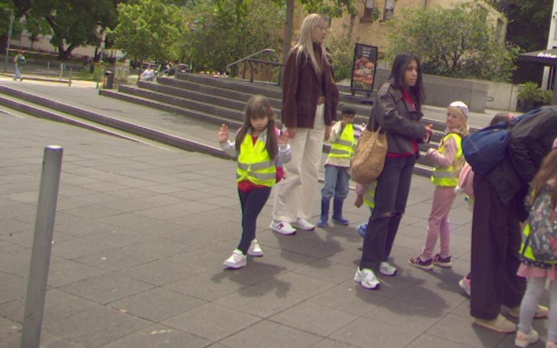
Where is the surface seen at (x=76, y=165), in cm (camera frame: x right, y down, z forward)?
(-233, -13, 838)

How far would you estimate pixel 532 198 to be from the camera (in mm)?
3447

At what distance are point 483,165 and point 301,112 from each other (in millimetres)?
2220

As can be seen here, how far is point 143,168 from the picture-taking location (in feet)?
28.2

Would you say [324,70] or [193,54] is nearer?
[324,70]

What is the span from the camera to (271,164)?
4.72 m

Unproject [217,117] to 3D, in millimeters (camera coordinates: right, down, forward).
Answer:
(-1158, -1098, 13314)

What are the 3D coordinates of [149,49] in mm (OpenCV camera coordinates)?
(-7597, -7322, 41045)

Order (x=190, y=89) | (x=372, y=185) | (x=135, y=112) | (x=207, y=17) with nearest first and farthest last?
(x=372, y=185) → (x=135, y=112) → (x=190, y=89) → (x=207, y=17)

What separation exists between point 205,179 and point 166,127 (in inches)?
158

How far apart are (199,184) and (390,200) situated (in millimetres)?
3582

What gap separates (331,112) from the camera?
5685 millimetres

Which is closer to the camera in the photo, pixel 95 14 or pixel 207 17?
pixel 207 17

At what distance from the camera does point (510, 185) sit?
3522 mm

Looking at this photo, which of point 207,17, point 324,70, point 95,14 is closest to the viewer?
point 324,70

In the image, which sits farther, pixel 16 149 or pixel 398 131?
pixel 16 149

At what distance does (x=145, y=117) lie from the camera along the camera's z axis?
42.6ft

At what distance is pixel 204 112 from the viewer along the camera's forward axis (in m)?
13.9

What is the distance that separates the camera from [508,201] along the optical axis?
362 centimetres

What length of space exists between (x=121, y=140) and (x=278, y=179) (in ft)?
22.3

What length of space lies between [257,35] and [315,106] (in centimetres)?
2812

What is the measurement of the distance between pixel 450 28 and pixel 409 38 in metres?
3.29

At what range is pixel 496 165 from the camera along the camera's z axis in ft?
11.5
